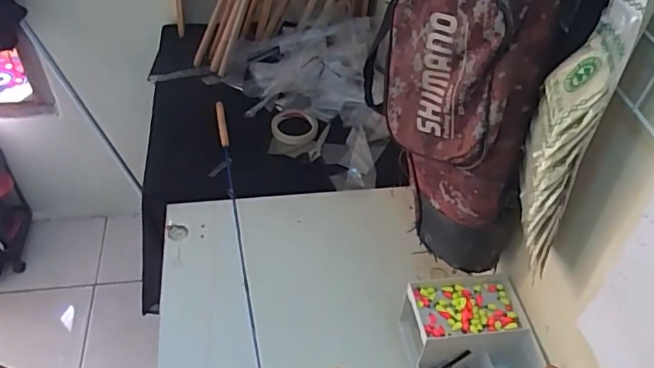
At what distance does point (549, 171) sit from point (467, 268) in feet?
0.816

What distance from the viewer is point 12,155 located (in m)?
1.529

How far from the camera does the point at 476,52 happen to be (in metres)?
0.569

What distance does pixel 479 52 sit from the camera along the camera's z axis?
1.859 feet

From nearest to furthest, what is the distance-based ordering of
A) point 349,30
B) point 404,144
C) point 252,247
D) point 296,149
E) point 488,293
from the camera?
point 404,144 < point 488,293 < point 252,247 < point 296,149 < point 349,30

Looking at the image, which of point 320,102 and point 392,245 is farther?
point 320,102

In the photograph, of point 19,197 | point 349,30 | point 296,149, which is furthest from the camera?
point 19,197

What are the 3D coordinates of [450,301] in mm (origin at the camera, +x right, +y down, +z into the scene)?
(170, 162, 747)

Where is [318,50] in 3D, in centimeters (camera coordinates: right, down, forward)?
(-2.1, -30.8, 123.6)

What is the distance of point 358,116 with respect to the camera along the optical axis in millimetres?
1114

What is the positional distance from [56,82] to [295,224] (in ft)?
2.703

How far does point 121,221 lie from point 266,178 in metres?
0.917

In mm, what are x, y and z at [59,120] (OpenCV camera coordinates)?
(-740, -177, 1447)

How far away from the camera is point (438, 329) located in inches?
28.44

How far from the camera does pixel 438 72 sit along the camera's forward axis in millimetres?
609

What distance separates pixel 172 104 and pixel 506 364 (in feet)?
2.660

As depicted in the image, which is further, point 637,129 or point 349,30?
point 349,30

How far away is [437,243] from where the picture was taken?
76.6 centimetres

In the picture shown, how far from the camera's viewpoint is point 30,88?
4.610 ft

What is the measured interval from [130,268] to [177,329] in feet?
3.115

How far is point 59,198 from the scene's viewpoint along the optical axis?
1.647 m

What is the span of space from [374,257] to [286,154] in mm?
282

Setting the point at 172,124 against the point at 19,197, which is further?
the point at 19,197
